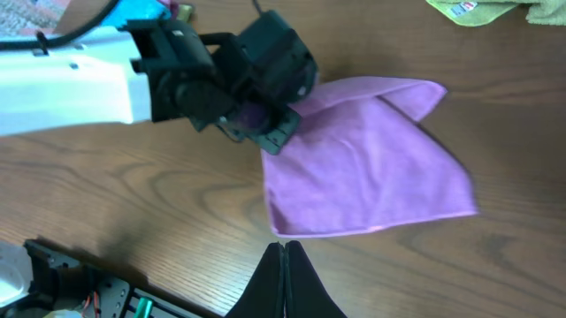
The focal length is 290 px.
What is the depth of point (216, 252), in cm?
45.6
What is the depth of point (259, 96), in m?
0.31
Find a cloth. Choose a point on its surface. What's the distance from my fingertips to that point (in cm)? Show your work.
Where the fingertips would meet: at (279, 262), depth ≈ 9.5 cm
Cloth: at (363, 177), depth ≈ 42.1 cm
Ahead = object depth - fingertip depth = 42.1 - 9.5 = 32.6 cm
Right of the fingertips ≈ 12.1 cm
Down from the fingertips ≈ -0.6 cm
Total distance = √(ahead² + right² + down²) = √(32.6² + 12.1² + (-0.6)²) = 34.8 cm
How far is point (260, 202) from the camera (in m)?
0.46
